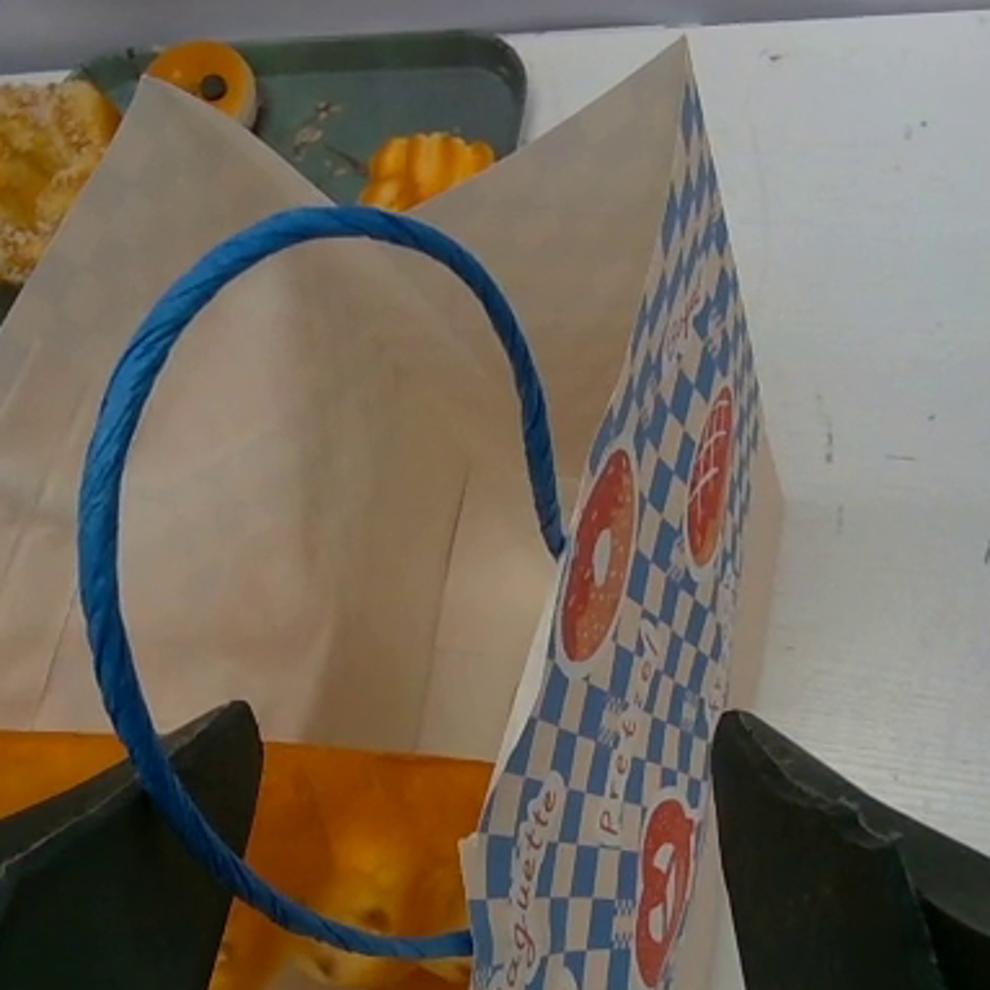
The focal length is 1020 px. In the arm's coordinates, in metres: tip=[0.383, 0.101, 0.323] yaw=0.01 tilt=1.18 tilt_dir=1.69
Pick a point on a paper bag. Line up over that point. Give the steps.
Paper bag: at (345, 598)
Going straight down, the gripper lands at: (540, 763)
Offset right in the picture ≈ -0.108 m
Offset up in the picture ≈ 0.081 m
Picture right, in the arm's axes = (cos(yaw), sin(yaw)) = (cos(0.01), sin(0.01)) = (1.000, 0.010)
Picture up, in the arm's axes = (-sin(yaw), cos(yaw)) = (-0.010, 1.000)
Move = offset right × picture right + offset up × picture up = -0.108 × (1.000, 0.010) + 0.081 × (-0.010, 1.000) = (-0.109, 0.080) m
Goal = tip + move = (0.383, 0.101) + (-0.109, 0.080) = (0.274, 0.181) m
Length of the move = √((-0.109)² + 0.080²) = 0.135 m
Lined up before the move (within 0.02 m)? 0.135 ≥ 0.02, so no
